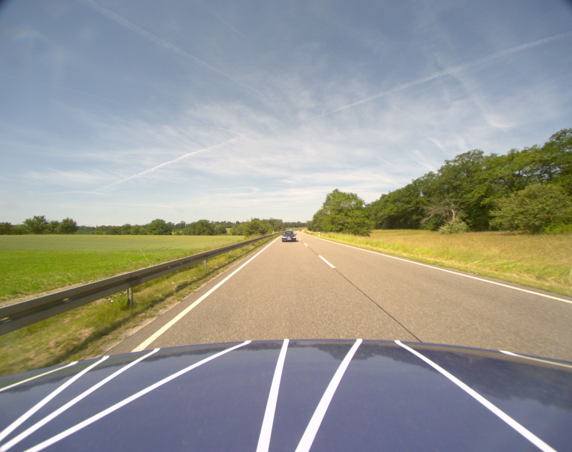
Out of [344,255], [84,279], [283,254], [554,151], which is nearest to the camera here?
[344,255]

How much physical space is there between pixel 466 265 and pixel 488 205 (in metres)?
61.6

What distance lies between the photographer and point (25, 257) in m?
30.2

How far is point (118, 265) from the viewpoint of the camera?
23019 mm

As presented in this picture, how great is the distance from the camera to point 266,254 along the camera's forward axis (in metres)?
14.7

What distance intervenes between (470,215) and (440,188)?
12.5m

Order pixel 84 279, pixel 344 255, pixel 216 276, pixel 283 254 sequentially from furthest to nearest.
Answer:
pixel 84 279 > pixel 283 254 > pixel 344 255 > pixel 216 276

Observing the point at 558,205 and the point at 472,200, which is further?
the point at 472,200

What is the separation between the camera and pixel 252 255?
46.9 feet

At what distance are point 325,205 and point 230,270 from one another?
57222 millimetres

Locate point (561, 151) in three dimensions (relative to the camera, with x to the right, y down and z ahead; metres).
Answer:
(58.95, -15.90, 46.21)

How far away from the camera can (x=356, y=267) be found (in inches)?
362

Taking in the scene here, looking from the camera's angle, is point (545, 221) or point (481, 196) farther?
point (481, 196)

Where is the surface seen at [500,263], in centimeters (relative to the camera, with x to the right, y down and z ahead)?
(876, 153, 870)

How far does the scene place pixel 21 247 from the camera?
43158mm

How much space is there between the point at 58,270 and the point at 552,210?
47039mm

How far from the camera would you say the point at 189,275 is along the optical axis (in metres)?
8.56

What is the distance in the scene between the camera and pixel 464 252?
1234 centimetres

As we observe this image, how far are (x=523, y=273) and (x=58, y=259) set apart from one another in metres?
44.2

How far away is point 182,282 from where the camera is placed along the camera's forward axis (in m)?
7.44

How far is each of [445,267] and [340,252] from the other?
7.02 metres

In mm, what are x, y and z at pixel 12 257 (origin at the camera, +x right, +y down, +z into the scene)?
(-39251, 4573, 31151)

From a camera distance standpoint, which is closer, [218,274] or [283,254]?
[218,274]
